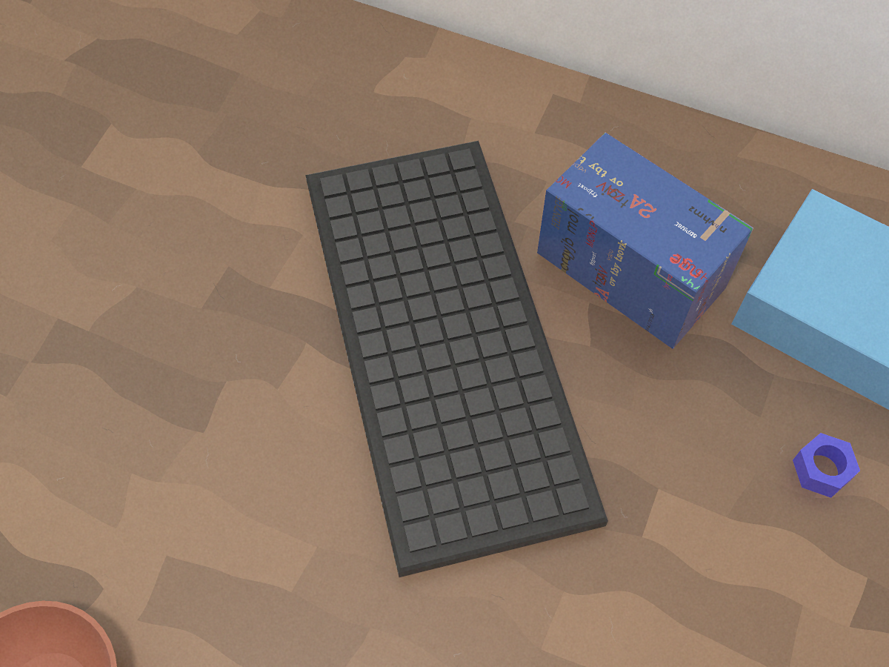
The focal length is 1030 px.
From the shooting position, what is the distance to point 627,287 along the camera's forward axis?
68.0 centimetres

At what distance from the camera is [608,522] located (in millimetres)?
636

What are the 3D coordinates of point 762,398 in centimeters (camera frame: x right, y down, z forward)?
(20.8, 4.2, 67.7)

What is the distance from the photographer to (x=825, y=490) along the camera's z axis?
25.11 inches

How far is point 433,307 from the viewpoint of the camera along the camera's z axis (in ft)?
2.264

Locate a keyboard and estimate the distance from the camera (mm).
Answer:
(449, 361), 671 mm

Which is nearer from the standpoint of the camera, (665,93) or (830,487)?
(830,487)

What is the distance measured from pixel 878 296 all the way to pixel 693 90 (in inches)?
8.90

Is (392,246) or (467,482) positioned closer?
(467,482)

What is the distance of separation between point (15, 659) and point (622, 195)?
1.502 ft

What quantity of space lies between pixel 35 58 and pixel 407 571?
0.513 metres

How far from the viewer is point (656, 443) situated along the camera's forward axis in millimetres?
661

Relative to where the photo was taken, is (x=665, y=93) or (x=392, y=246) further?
(x=665, y=93)

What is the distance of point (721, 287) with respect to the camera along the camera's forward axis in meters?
0.701

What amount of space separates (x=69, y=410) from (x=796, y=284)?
479mm

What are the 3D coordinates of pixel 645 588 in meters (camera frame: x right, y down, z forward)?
(0.120, 0.152, 0.616)

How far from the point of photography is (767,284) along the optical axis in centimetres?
66.8

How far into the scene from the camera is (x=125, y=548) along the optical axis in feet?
2.061
